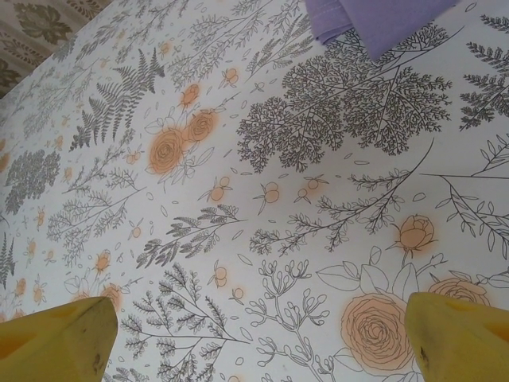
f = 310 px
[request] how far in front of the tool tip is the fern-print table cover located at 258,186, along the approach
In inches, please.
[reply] 5.3
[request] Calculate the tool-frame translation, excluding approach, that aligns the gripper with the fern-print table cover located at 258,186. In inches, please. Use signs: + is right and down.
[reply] (0.1, 0.8)
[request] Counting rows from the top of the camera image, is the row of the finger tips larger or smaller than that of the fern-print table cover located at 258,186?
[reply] Larger
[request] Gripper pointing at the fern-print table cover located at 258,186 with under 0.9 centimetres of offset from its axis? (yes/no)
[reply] No
